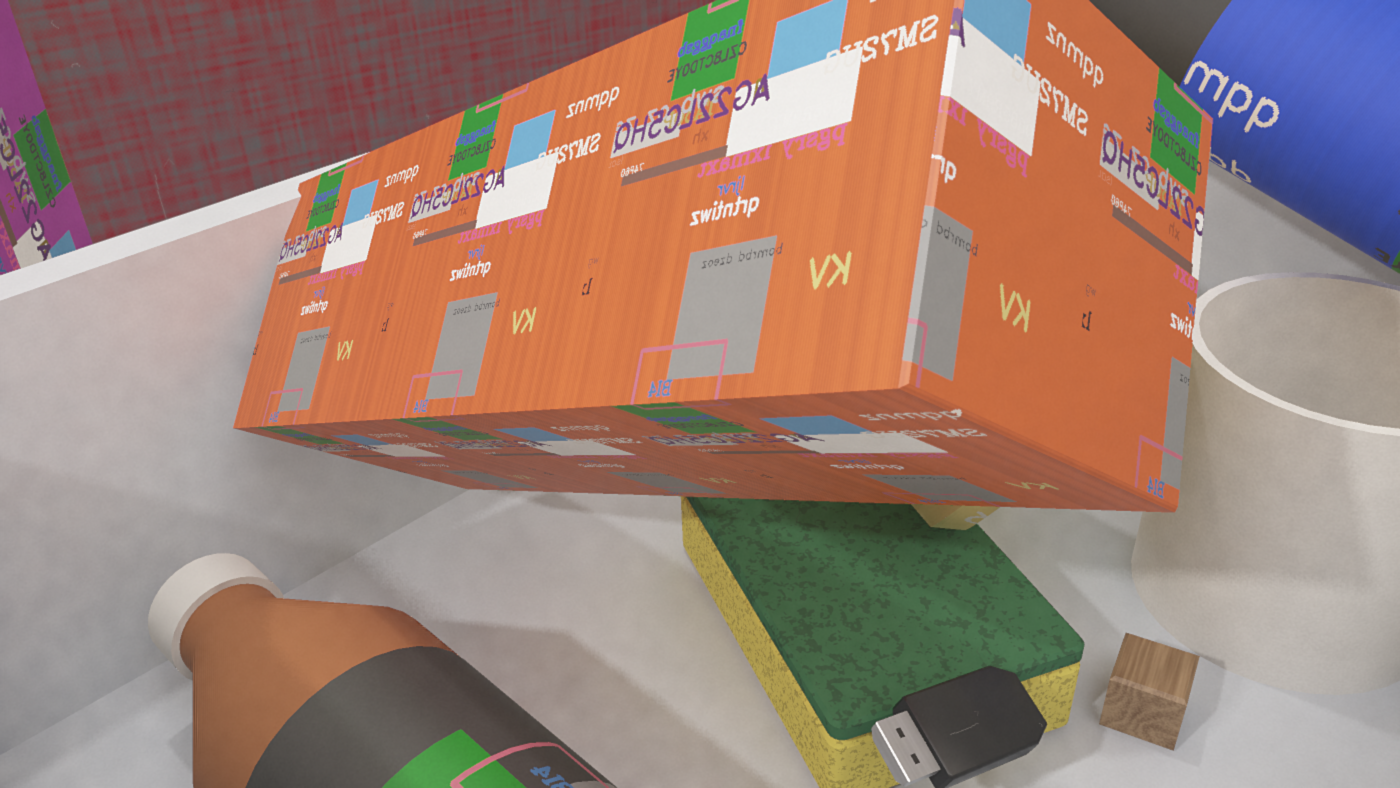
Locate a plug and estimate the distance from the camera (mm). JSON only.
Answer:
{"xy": [959, 728], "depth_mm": 254}

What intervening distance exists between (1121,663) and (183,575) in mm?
235

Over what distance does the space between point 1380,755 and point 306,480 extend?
295mm

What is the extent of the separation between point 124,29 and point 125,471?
51.5 cm

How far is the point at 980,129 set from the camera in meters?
0.15

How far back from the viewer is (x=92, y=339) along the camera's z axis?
0.28m

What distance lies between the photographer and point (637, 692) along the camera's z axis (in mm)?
312

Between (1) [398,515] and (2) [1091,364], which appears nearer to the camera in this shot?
(2) [1091,364]

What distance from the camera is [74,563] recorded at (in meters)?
0.29

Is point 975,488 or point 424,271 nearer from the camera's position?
point 975,488

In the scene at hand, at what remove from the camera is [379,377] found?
0.24 m

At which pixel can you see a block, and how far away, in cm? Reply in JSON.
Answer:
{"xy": [1149, 690], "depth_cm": 28.4}

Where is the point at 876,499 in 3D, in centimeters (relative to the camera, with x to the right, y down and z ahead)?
(3.3, 2.0, 21.9)

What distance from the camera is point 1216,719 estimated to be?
0.979ft

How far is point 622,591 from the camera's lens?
0.34 metres

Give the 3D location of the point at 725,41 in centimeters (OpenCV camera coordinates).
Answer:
(0.4, -5.5, 18.1)

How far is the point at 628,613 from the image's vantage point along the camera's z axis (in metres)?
0.34

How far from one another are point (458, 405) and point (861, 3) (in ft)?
0.33

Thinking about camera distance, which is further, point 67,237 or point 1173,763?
point 67,237
